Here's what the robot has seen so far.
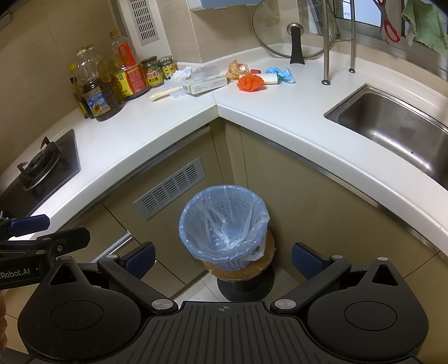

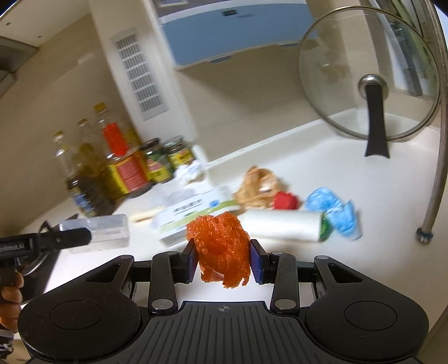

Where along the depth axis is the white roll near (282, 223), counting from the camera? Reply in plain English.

26.8 cm.

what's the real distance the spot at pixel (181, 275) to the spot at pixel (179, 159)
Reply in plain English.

Best guess: 50.7 cm.

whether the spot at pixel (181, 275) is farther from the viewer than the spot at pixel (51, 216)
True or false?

false

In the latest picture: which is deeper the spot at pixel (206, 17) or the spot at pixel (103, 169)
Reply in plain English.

The spot at pixel (103, 169), by depth.

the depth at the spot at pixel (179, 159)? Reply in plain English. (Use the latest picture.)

I'd estimate 57.1 cm.

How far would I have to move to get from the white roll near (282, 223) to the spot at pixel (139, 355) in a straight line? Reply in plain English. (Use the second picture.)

My estimate is 25.3 cm.

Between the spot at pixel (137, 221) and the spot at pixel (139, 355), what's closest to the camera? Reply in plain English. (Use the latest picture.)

The spot at pixel (139, 355) sits closer.

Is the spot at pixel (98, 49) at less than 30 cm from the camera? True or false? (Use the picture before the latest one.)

false

